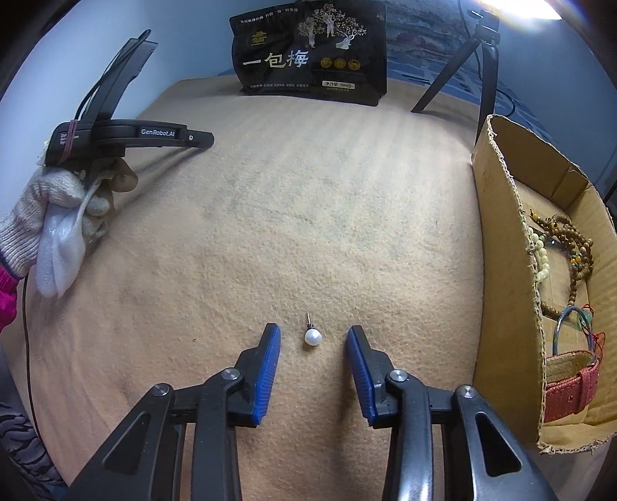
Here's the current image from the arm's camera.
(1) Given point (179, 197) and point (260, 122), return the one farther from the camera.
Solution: point (260, 122)
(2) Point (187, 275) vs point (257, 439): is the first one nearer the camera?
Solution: no
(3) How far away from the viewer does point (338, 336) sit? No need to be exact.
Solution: 13 cm
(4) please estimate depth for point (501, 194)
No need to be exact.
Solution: 11 cm
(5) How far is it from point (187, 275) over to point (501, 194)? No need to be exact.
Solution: 22 cm
